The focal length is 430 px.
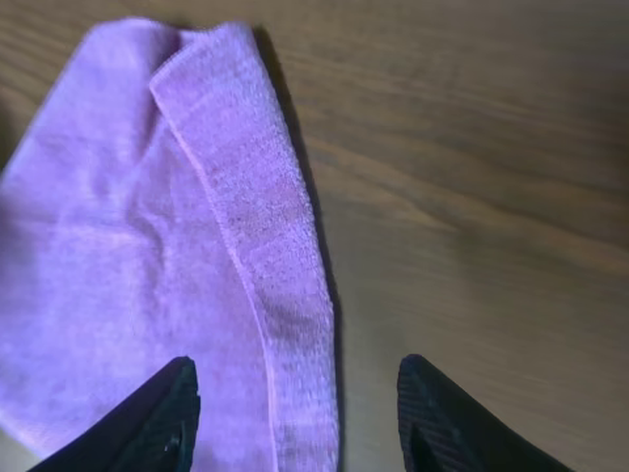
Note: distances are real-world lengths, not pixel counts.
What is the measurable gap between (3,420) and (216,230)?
0.601ft

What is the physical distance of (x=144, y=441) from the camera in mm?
63

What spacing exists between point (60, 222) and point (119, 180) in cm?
5.1

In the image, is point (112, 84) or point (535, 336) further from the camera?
point (112, 84)

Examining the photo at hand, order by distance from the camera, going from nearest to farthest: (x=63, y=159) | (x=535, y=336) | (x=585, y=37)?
(x=535, y=336) → (x=585, y=37) → (x=63, y=159)

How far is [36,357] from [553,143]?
357 millimetres

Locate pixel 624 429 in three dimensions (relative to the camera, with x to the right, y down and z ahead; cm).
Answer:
(16.9, 10.6, 24.0)

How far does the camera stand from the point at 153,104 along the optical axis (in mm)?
289

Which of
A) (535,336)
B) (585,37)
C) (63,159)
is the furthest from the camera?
(63,159)

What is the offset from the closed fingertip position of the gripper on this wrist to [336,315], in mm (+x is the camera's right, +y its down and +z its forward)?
(18, 14, 167)

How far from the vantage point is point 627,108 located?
262 mm

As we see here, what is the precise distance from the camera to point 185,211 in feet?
0.91

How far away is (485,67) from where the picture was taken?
273 millimetres

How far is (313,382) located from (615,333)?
17.2 cm

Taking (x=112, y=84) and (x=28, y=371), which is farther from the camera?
(x=112, y=84)

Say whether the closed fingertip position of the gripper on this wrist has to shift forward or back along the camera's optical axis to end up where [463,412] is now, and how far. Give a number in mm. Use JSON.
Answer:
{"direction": "back", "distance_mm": 26}

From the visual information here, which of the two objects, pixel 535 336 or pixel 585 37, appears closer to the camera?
pixel 535 336

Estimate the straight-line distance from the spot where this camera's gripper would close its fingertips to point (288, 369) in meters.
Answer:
0.16

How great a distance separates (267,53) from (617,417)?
0.30 metres

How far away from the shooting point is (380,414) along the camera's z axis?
251mm

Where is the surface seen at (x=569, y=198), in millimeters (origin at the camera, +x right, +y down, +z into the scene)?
(151, -22, 258)

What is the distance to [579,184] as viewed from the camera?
259mm

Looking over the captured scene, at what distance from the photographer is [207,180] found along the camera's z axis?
276 millimetres

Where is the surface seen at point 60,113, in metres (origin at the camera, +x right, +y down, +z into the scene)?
(-0.183, -0.089, 0.295)

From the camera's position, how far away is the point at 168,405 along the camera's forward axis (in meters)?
0.07

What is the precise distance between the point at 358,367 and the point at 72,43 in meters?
0.30

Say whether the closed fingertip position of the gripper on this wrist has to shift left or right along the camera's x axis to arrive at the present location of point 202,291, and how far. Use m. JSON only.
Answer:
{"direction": "left", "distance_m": 0.067}
